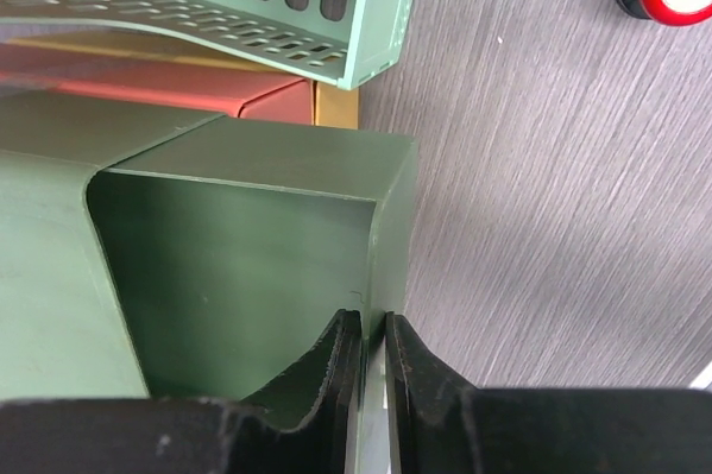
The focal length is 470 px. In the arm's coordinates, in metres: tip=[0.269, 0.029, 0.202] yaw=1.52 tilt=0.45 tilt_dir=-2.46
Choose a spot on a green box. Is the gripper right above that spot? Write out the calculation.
Green box: at (241, 231)
Spot straight below the gripper: (464, 147)
Error right in the image ≈ -0.065 m
Error up in the image ≈ 0.007 m, ignoring height (the point only appears below the landing spot because of the viewpoint)
Image right, in the arm's axes = (cos(yaw), sin(yaw)) = (cos(1.52), sin(1.52)) = (0.051, 0.999)
Image up, in the arm's axes = (-sin(yaw), cos(yaw)) = (-0.999, 0.051)
Move = error right × image right + error up × image up = -0.065 × (0.051, 0.999) + 0.007 × (-0.999, 0.051) = (-0.010, -0.065) m
Target = tip + move = (0.269, 0.029) + (-0.010, -0.065) = (0.259, -0.036) m
Length of the move = √((-0.010)² + (-0.065)²) = 0.066 m
Lined up (within 0.02 m)? 0.066 ≥ 0.02, so no
